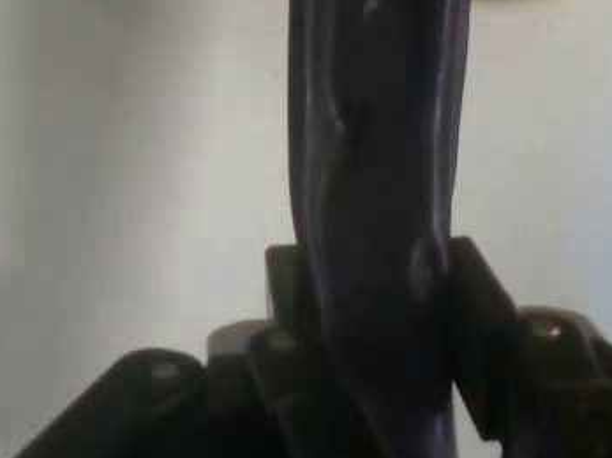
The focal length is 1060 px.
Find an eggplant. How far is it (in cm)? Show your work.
Position in the image: (383, 90)
Endpoints: (287, 80), (463, 88)
Span in the image = sqrt((463 - 287)^2 + (88 - 80)^2) = 176 px
Actual span: about 2.8 cm
Distance from the camera = focal length * actual span / span in the image = 1060 * 2.8 / 176 = 16.9 cm
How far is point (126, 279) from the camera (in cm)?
29.4
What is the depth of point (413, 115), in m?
0.166
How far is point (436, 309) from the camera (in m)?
0.168
